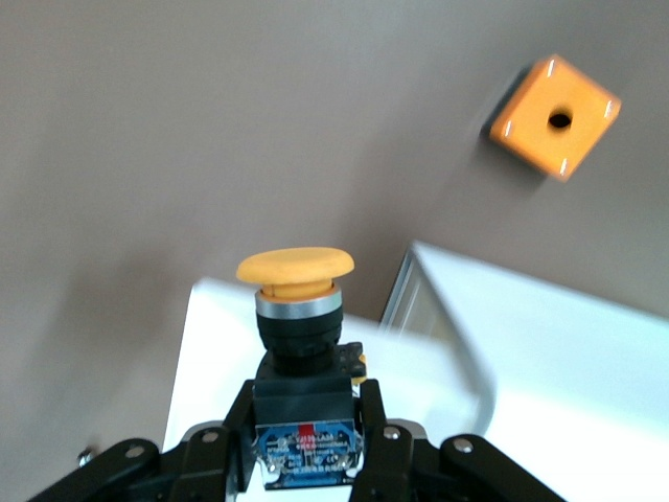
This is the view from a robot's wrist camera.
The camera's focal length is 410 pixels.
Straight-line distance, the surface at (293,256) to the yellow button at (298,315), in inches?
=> 0.9 in
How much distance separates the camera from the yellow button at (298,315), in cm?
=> 13.3 cm
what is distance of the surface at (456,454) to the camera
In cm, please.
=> 10.4 cm
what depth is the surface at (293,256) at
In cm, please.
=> 14.6 cm
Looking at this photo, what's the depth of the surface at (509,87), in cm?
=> 40.5 cm
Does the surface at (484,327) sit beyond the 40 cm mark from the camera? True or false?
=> false
